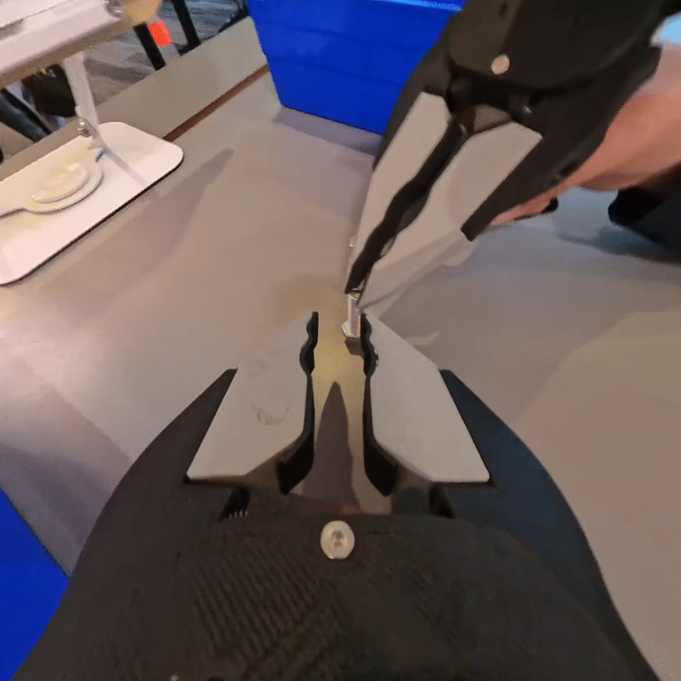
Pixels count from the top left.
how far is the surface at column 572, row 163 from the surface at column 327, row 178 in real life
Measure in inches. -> Looks like 8.9 in.
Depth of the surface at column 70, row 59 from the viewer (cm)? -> Around 24.7 cm.
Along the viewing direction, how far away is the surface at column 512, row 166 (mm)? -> Roughly 111 mm.
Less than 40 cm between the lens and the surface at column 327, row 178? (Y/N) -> Y
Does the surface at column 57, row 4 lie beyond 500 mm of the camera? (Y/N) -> N
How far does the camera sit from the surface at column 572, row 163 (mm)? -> Estimated at 106 mm.
